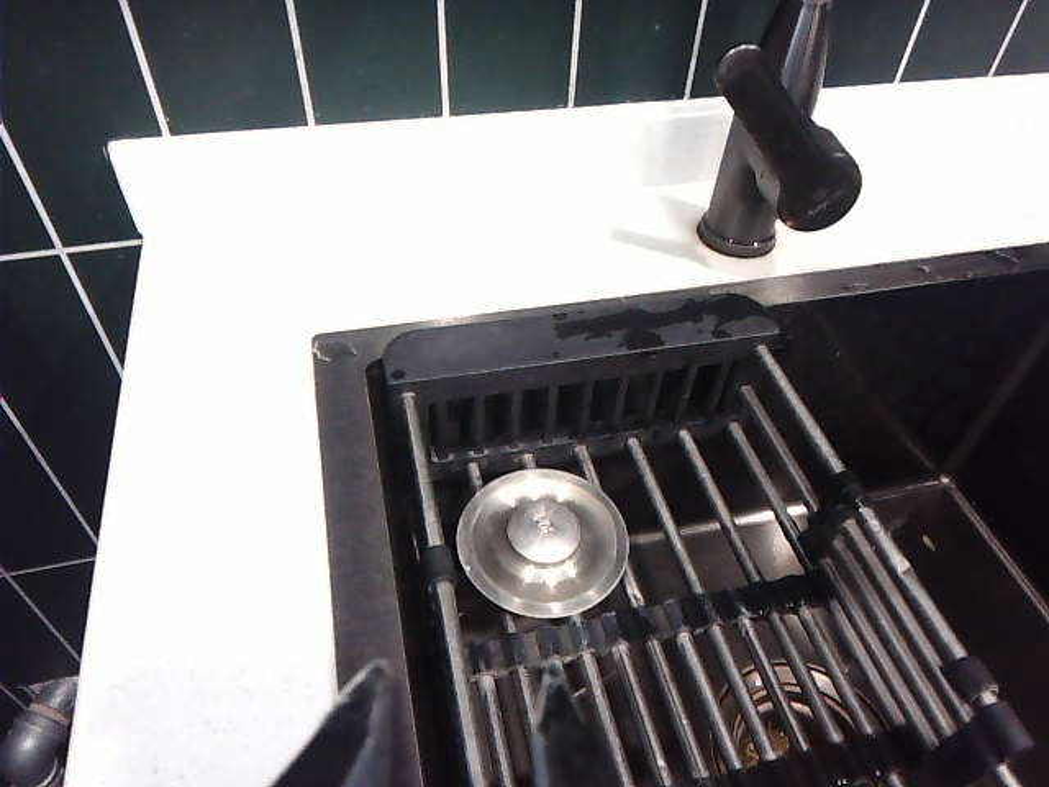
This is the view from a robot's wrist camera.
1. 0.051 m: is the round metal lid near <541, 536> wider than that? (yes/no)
yes
